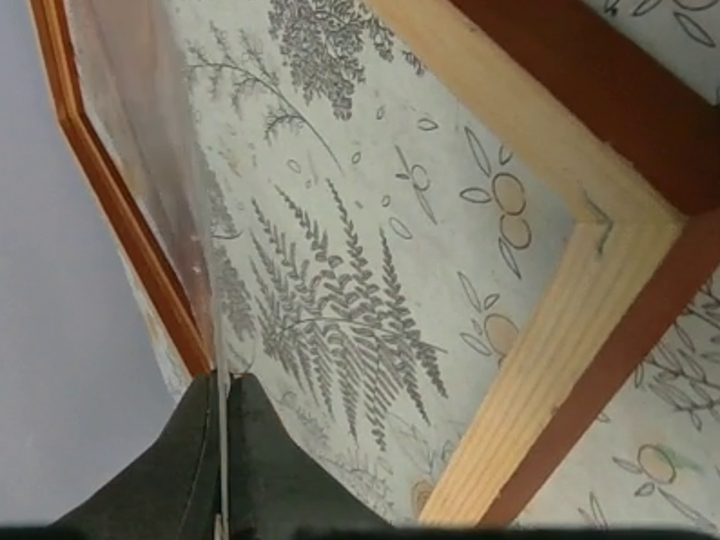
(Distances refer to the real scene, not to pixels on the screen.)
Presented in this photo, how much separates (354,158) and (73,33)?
343mm

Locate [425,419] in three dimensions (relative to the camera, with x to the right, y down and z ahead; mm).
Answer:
(18, 45, 239)

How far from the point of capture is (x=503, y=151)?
0.162 m

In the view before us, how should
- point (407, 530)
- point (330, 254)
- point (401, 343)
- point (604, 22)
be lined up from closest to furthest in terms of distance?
point (407, 530), point (604, 22), point (401, 343), point (330, 254)

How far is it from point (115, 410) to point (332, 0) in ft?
1.974

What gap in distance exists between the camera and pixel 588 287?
12.8 cm

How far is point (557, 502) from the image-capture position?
0.192 metres

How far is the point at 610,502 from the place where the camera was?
0.570 ft

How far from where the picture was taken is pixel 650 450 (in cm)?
15.7

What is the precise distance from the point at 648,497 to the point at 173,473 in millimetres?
108

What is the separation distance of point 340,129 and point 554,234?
0.262ft

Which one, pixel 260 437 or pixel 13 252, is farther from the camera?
pixel 13 252

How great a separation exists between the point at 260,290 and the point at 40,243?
41.2cm

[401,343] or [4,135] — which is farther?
[4,135]

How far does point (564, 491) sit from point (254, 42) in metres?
0.158

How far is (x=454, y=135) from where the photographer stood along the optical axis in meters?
0.174

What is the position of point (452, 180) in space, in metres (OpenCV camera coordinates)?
(0.020, -0.020, 0.181)

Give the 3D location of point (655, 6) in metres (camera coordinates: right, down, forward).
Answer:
(0.041, -0.038, 0.121)

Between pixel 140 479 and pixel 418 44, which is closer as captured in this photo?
pixel 140 479

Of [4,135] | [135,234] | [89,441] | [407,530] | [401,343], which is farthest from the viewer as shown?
[89,441]

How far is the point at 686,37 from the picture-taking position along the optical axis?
119mm

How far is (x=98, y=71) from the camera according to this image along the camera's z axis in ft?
1.507

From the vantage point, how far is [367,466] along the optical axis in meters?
0.295
